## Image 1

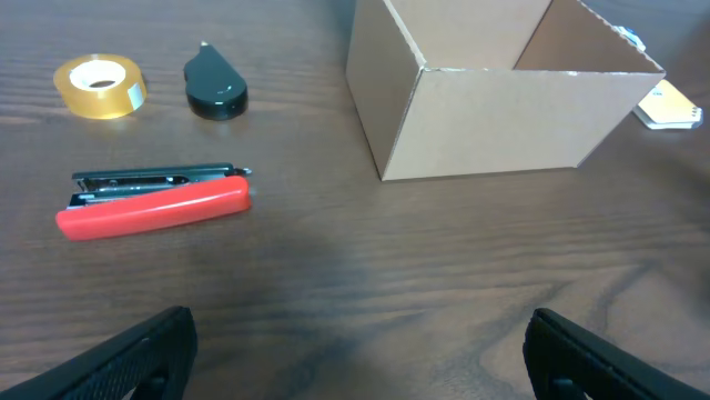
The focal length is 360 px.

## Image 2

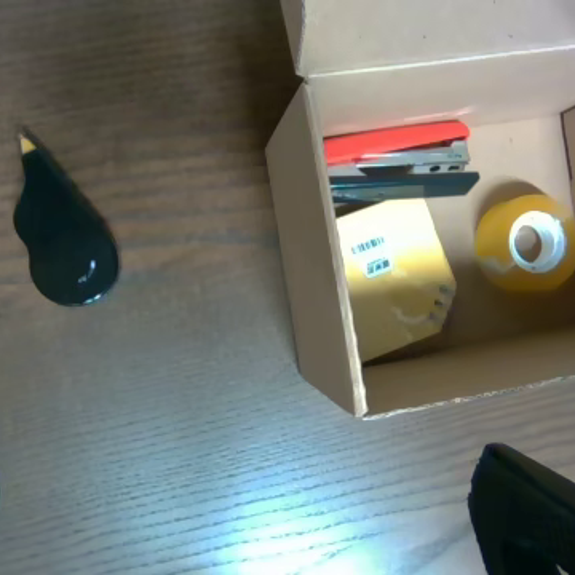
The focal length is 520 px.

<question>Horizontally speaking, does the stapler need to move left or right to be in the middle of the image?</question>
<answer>Left.</answer>
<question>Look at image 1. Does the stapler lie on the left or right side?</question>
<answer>Left.</answer>
